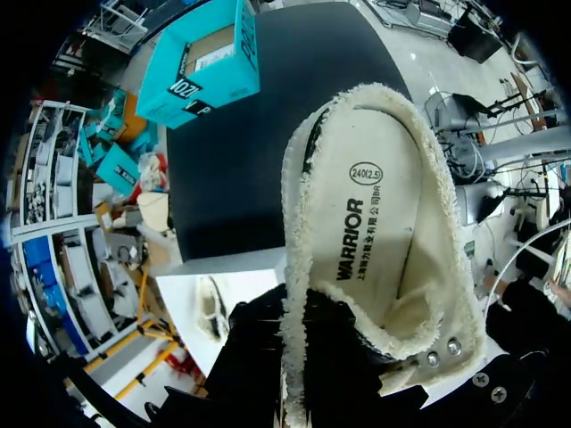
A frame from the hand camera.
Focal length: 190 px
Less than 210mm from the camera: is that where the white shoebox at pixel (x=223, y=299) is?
no
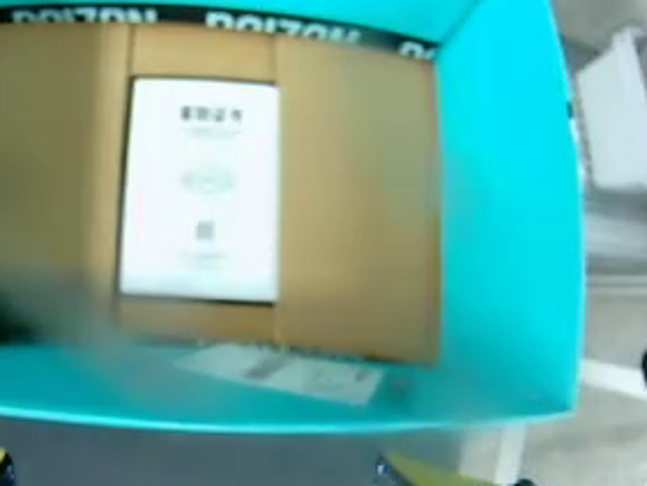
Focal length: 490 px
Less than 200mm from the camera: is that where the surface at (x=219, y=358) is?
no
